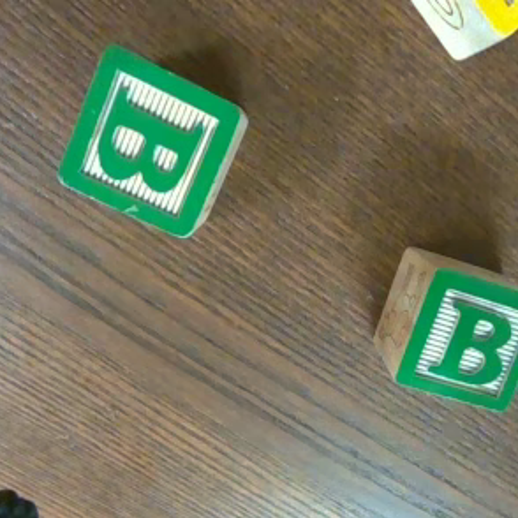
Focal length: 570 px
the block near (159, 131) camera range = 12.0 cm
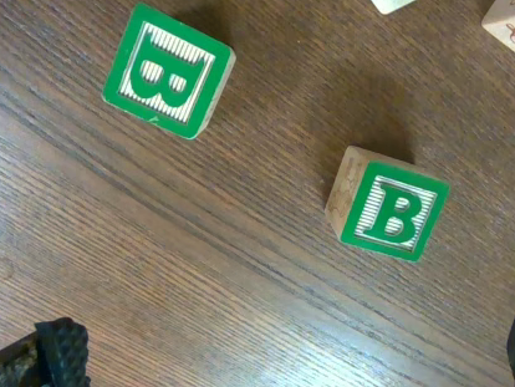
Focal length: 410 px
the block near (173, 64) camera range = 12.0 cm
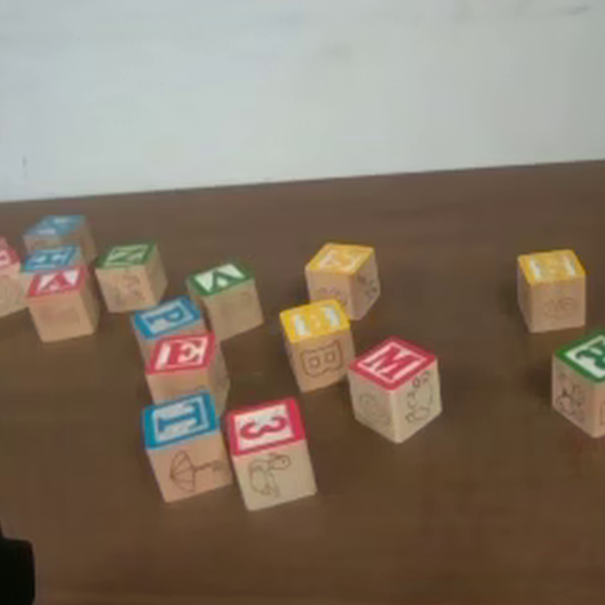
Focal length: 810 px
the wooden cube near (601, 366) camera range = 34.7 cm
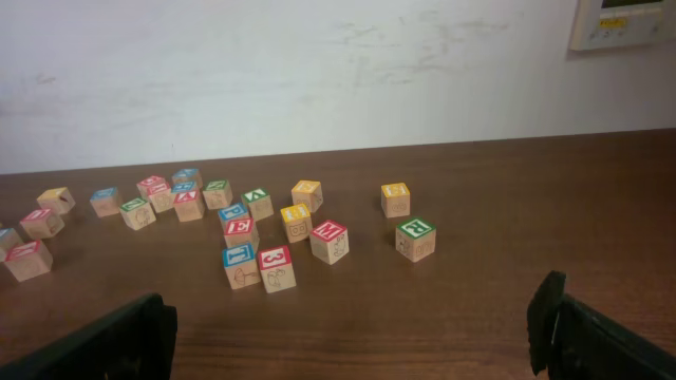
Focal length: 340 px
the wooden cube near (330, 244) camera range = 35.1 cm
